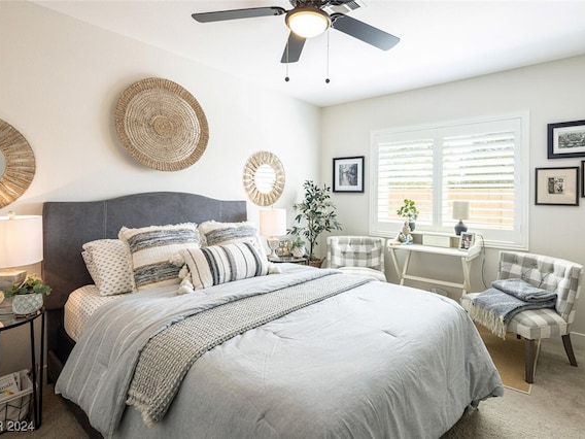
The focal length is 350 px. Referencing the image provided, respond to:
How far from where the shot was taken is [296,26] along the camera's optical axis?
1.93m

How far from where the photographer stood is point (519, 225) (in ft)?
11.1

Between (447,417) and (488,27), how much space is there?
269cm

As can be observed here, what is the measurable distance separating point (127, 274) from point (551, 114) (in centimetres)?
392

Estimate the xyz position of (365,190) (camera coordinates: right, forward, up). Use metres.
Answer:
(0.97, 4.59, 0.39)

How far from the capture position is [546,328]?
2.50 meters

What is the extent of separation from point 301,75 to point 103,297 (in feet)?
9.12

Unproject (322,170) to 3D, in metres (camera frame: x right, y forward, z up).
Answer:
(0.45, 5.04, 0.71)

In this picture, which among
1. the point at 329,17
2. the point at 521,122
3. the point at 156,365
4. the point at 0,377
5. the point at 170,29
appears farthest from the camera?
the point at 521,122

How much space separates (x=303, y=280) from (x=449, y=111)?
8.84 feet

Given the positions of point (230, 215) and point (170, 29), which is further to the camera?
point (230, 215)

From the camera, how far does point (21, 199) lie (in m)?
2.46

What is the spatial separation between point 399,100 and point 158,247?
3.28 m

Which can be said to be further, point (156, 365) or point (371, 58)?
point (371, 58)

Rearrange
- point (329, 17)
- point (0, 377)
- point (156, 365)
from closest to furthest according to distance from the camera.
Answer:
point (156, 365)
point (329, 17)
point (0, 377)

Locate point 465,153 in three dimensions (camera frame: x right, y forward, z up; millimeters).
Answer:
(1880, 3704, 723)

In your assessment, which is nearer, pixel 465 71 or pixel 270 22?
pixel 270 22

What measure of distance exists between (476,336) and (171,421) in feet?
5.62

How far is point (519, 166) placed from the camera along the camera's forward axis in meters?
3.37

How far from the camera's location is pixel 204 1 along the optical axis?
2343 mm

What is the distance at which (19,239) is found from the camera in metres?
2.08

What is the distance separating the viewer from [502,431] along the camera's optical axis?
1.97 metres

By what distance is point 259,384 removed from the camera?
124 cm
